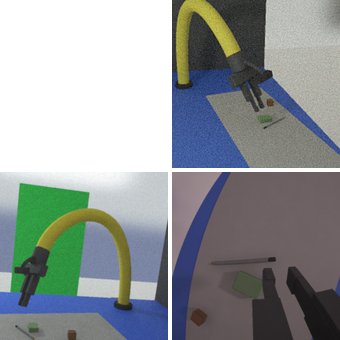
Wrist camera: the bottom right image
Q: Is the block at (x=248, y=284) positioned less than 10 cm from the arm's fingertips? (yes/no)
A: yes
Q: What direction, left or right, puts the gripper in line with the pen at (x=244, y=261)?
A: From what I can see, left.
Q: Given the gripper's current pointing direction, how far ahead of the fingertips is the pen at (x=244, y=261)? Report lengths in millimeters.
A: Something like 79 mm.
